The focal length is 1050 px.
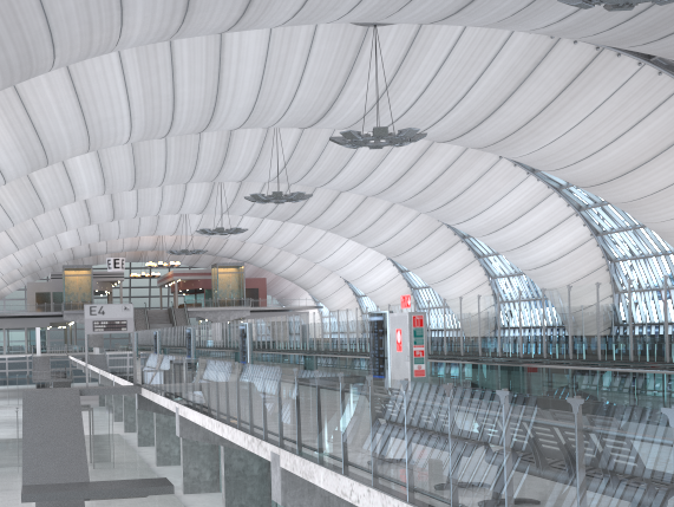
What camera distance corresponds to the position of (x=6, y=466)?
1957 inches

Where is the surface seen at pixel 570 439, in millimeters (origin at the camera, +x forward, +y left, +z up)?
(6287, -1381, -1102)

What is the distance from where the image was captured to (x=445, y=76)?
159 ft

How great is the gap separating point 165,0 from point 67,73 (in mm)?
13971

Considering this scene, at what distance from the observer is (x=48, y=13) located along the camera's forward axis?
27915 millimetres

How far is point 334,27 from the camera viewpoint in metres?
44.6

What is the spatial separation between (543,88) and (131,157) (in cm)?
2569

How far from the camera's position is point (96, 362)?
54.6m

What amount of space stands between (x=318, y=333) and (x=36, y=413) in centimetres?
1026

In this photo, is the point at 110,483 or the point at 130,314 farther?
the point at 130,314

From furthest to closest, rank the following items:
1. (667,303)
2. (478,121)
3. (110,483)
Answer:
(478,121)
(110,483)
(667,303)

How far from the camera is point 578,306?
18728mm

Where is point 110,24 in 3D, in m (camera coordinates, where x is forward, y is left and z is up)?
(30.04, 6.50, 6.55)

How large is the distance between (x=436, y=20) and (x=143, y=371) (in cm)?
1610

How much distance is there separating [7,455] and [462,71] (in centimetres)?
2822

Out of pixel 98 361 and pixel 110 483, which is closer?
pixel 110 483

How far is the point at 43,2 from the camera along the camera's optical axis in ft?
89.9

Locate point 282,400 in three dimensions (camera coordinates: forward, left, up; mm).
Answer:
(13373, 697, -1883)

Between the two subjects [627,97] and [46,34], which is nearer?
[46,34]

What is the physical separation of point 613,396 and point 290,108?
36.7 meters

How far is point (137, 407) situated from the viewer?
32.7 metres

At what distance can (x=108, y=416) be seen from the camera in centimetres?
5130

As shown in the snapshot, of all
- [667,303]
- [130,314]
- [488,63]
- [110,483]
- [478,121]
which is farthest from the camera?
[478,121]
